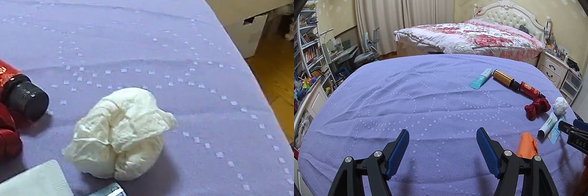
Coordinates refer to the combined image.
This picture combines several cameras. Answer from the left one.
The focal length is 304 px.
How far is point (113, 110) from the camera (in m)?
0.13
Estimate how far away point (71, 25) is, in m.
0.24
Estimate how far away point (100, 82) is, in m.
0.19
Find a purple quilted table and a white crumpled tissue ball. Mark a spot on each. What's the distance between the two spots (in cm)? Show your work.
Purple quilted table: at (71, 31), depth ≈ 23.1 cm
White crumpled tissue ball: at (121, 140), depth ≈ 12.4 cm
Offset across the image ≈ 9.8 cm
Depth offset = 23.1 - 12.4 = 10.7 cm
Distance = √(offset across the image² + depth offset²) = √(9.8² + 10.7²) = 14.5 cm
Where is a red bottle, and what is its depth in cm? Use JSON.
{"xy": [0, 81], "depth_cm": 16.1}
